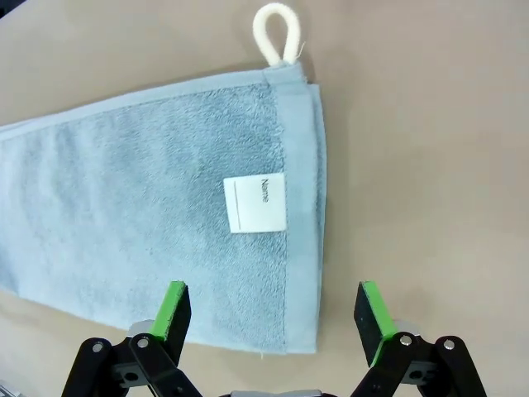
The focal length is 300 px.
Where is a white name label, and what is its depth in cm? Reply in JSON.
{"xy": [256, 204], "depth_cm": 16.6}
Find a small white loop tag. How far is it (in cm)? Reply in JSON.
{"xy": [291, 14], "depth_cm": 12.6}
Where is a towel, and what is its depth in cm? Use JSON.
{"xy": [114, 208], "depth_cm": 18.3}
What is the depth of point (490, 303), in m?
0.162
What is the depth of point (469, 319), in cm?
16.8
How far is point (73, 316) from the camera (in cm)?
23.3
